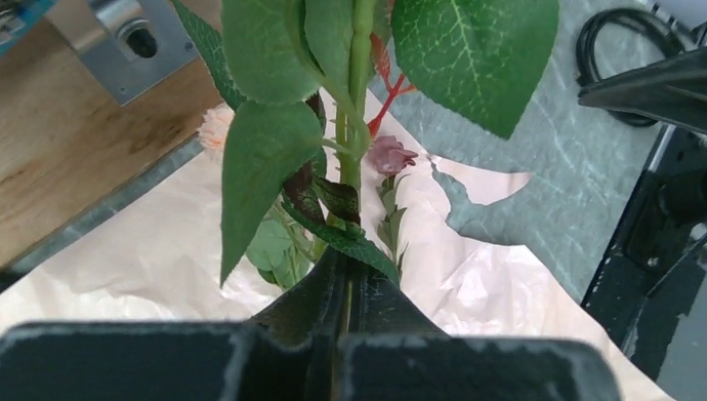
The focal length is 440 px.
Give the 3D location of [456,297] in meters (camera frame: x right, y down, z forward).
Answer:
(0.107, 0.100, 0.453)

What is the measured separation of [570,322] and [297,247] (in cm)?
29.8

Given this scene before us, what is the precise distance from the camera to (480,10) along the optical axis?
0.083 m

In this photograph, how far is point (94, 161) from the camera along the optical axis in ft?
1.351

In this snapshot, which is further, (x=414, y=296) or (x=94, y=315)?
(x=414, y=296)

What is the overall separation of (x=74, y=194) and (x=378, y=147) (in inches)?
11.17

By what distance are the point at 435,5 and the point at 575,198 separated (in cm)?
49.1

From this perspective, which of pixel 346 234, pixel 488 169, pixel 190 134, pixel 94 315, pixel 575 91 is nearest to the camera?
pixel 346 234

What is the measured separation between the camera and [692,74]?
0.180 meters

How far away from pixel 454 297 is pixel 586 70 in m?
0.330

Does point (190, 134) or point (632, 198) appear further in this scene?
point (632, 198)

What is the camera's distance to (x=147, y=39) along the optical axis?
39.7cm

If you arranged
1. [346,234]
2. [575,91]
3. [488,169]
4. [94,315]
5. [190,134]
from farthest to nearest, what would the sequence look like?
1. [575,91]
2. [488,169]
3. [190,134]
4. [94,315]
5. [346,234]

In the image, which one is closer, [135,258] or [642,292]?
[135,258]

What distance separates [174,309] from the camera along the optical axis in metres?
0.405

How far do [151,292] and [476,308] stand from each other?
313 mm

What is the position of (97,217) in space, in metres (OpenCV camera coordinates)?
(-0.233, 0.016, 0.414)

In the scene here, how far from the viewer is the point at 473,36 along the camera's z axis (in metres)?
0.084

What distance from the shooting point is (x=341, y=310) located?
88 mm

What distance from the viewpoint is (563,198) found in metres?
0.506

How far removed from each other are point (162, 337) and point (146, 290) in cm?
40.7

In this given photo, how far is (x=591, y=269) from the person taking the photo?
1.629ft

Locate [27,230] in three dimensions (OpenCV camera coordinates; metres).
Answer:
(-0.282, 0.026, 0.393)
